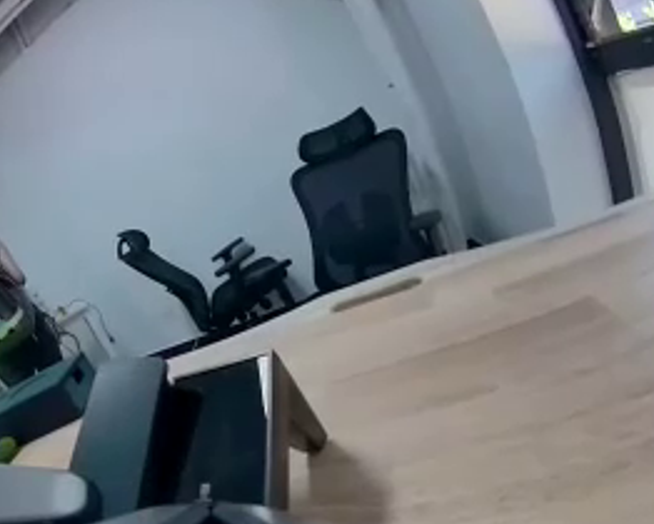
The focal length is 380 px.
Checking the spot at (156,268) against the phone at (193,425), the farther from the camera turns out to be the spot at (156,268).
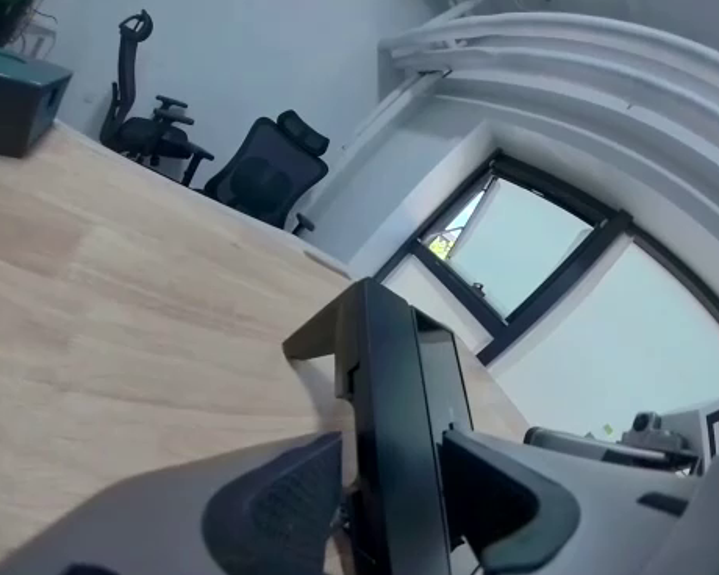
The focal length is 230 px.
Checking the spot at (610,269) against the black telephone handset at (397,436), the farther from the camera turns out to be the spot at (610,269).
